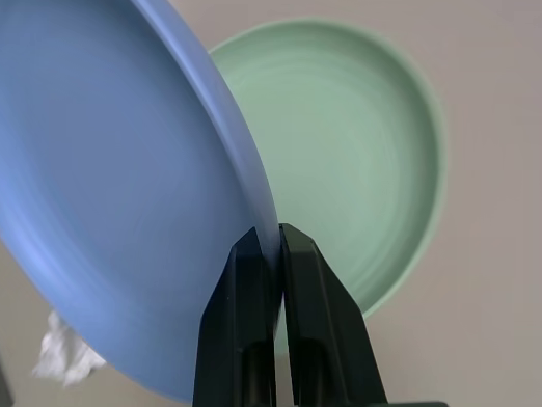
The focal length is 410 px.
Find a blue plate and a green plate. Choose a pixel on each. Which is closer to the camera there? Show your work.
Blue plate: pixel (99, 136), depth ≈ 16.1 cm
Green plate: pixel (342, 115), depth ≈ 24.2 cm
Compare the depths: 16.1 < 24.2
Answer: blue plate
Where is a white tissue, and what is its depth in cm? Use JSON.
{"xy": [66, 360], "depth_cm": 28.7}
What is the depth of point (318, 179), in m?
0.242
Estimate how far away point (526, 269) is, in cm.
19.2
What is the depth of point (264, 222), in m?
0.104
